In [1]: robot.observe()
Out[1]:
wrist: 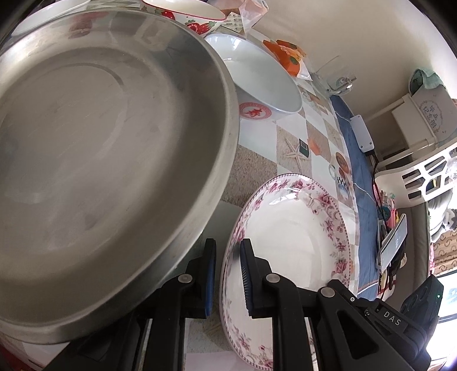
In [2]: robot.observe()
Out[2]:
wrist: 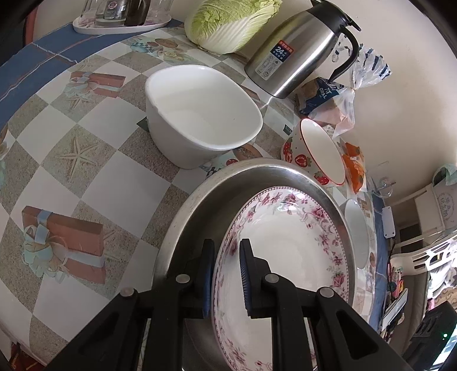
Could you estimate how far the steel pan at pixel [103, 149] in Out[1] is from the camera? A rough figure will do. Somewhere near 8 cm.
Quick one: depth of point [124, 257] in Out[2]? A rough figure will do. I'd say 12 cm.
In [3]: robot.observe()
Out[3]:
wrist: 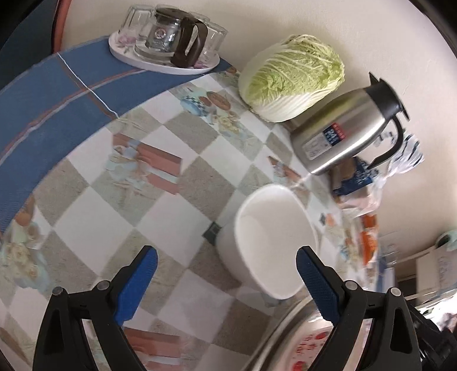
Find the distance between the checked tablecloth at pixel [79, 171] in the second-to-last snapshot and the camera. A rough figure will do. Around 12 cm.
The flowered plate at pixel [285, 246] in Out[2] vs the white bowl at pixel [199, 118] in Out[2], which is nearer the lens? Looks like the flowered plate.
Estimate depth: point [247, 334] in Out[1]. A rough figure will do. About 10 cm.
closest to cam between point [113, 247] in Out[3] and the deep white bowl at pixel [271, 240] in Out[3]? It's point [113, 247] in Out[3].
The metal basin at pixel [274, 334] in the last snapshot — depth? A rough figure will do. 12 cm or so.
